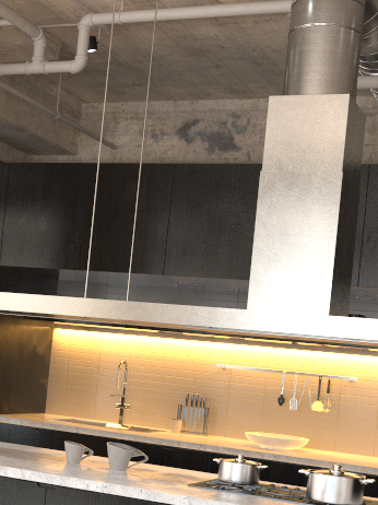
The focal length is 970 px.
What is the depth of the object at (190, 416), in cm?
807.4
